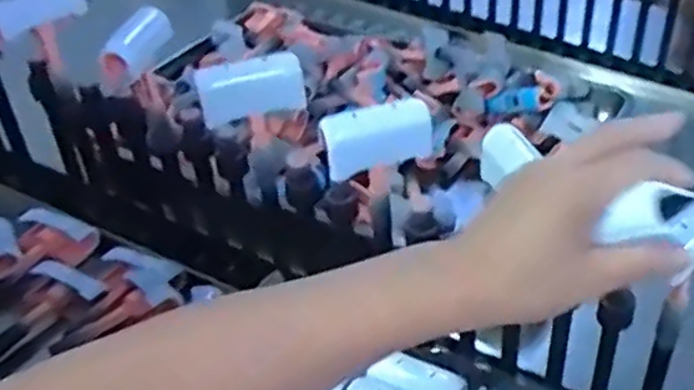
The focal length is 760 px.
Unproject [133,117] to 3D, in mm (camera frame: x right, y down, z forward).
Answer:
(-201, -76, 803)

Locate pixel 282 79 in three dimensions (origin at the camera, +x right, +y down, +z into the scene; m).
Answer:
(-0.046, -0.088, 0.601)

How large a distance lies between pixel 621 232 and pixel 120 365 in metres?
0.231

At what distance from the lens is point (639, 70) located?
1.007 m

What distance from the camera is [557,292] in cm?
36.3

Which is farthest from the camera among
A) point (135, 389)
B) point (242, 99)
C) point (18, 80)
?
point (18, 80)

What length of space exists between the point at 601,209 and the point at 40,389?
255 mm

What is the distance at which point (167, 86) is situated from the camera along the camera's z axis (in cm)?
95.5

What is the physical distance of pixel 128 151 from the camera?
83.1cm

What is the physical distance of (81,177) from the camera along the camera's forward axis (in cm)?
85.0

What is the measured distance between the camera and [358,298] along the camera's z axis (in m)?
0.364

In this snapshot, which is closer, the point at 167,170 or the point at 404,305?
the point at 404,305

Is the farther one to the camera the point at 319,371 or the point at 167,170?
the point at 167,170

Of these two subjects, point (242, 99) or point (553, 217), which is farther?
point (242, 99)

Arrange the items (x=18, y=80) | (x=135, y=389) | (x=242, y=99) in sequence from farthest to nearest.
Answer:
(x=18, y=80) → (x=242, y=99) → (x=135, y=389)

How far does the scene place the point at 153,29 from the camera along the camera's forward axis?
2.138 ft

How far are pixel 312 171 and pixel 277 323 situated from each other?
27.1cm

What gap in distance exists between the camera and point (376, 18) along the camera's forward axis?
3.955ft

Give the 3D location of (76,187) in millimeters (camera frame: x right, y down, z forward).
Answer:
(-264, -8, 844)

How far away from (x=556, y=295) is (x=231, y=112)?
0.319 meters

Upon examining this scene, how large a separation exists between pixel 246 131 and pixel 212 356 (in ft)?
0.953

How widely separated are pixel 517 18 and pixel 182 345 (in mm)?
871

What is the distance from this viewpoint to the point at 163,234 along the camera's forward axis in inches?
31.20
